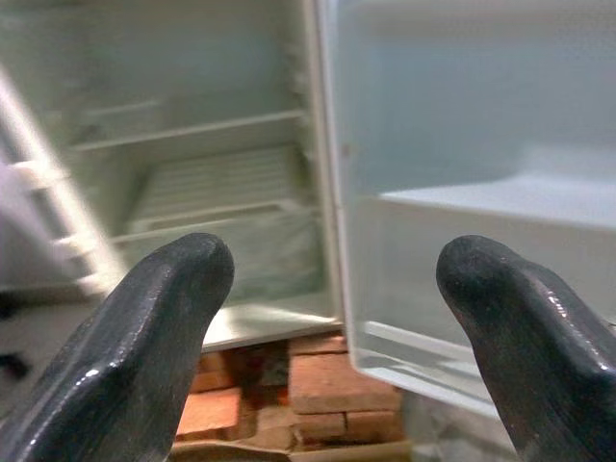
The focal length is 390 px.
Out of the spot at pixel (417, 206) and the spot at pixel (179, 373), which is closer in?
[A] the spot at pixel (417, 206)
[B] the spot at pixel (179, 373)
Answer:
[B] the spot at pixel (179, 373)
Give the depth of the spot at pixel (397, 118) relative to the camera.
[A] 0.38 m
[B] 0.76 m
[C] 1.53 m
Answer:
[A] 0.38 m
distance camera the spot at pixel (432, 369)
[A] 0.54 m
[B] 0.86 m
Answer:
[A] 0.54 m
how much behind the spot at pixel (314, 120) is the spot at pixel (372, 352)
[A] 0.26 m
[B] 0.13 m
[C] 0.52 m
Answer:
[B] 0.13 m
